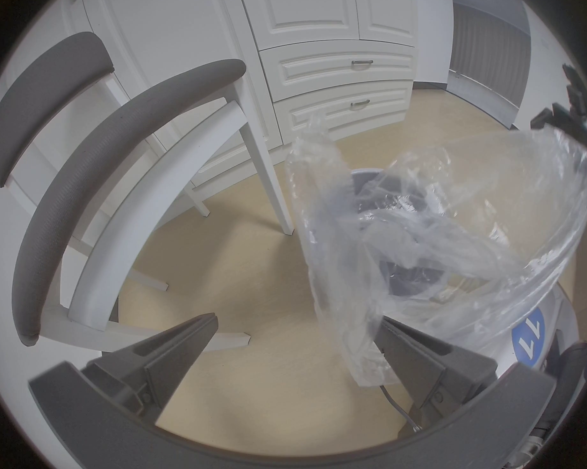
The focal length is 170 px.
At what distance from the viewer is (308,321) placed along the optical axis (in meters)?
0.375

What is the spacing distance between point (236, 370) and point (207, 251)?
386 millimetres

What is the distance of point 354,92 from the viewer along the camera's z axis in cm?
54.4

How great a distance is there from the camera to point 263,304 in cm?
41.5

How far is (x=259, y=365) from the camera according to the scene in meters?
0.337

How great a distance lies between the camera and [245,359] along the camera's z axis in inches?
13.71

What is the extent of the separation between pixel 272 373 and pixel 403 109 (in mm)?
1300

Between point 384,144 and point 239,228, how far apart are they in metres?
0.754

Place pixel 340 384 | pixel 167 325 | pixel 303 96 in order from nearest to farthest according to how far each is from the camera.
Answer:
1. pixel 340 384
2. pixel 167 325
3. pixel 303 96

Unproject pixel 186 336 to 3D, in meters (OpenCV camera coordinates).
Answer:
(-0.050, 0.048, 0.061)

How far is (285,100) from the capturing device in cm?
49.0

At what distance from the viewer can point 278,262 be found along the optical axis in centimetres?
47.0

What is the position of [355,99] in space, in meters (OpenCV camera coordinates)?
(0.275, -0.591, 0.573)

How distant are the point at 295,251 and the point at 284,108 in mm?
511

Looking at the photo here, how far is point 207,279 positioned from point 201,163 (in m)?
0.424

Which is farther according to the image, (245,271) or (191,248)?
(191,248)

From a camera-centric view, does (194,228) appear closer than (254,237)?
No

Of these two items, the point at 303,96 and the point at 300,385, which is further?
the point at 303,96

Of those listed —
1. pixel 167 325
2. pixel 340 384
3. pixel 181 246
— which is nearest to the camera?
pixel 340 384

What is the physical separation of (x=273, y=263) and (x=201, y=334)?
39.9 centimetres

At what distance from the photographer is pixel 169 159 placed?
0.128 metres

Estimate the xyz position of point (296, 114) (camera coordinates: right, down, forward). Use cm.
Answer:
(1.4, -46.4, 55.1)

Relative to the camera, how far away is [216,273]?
19.07 inches
